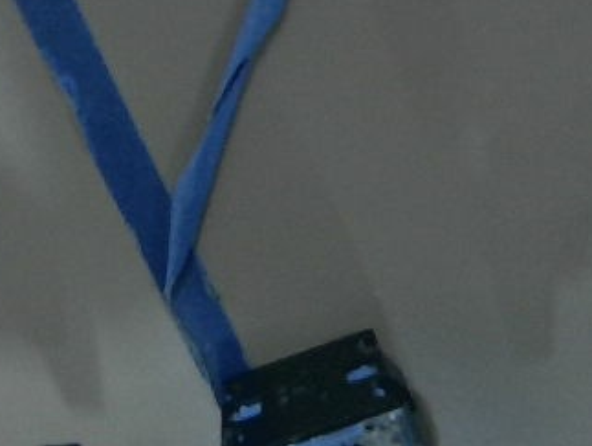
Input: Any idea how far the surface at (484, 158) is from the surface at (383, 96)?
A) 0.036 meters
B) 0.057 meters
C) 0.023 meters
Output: C
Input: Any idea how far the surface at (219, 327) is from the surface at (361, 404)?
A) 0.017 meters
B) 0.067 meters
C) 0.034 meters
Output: C
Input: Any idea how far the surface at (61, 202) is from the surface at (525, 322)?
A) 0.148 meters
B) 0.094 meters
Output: B
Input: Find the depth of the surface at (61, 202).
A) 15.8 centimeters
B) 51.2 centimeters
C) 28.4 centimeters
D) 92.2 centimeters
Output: A
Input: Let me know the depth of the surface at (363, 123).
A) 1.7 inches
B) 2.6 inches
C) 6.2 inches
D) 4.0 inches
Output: C
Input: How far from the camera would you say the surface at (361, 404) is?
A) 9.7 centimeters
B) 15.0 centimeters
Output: B
